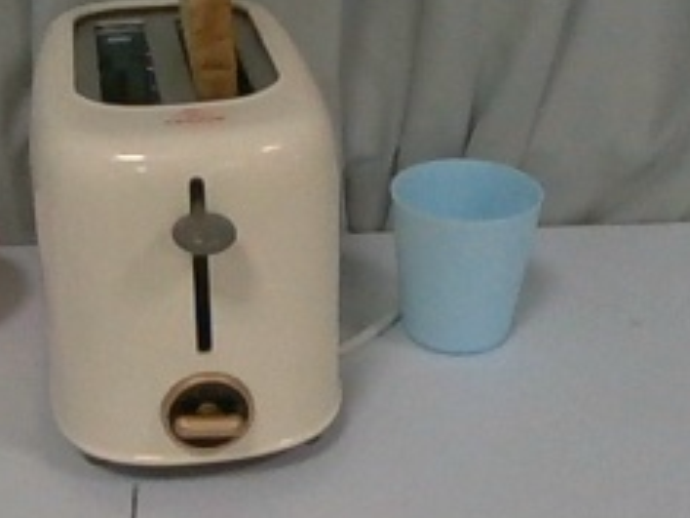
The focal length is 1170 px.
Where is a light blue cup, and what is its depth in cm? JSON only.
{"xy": [457, 279], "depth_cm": 58.6}
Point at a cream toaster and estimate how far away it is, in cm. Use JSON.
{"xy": [185, 209], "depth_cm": 45.4}
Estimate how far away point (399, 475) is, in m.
0.53
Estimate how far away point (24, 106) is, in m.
0.67
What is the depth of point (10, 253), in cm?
72.8
